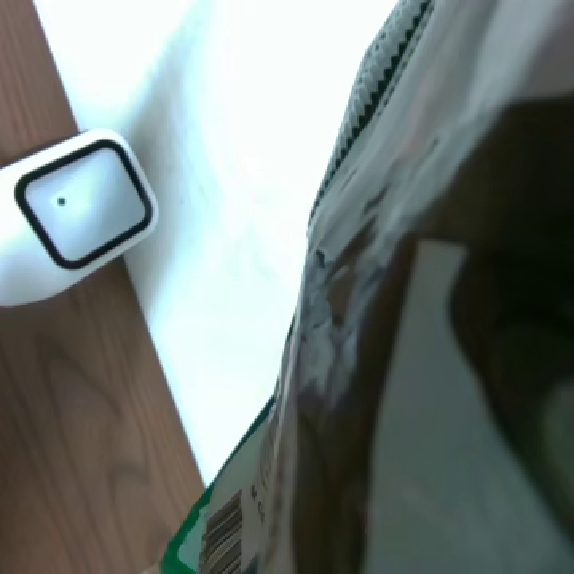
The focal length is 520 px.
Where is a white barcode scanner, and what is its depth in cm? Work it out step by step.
Position in the image: (29, 225)
Endpoints: (18, 161), (68, 287)
Apparent size = sqrt((68 - 18)**2 + (287 - 161)**2) = 136 px
Real size ~ 8.8 cm
Depth = focal length * real size / apparent size = 520 * 8.8 / 136 = 33.6 cm
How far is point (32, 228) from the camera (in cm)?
33.8
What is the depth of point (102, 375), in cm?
46.2
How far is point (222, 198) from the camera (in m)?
0.43
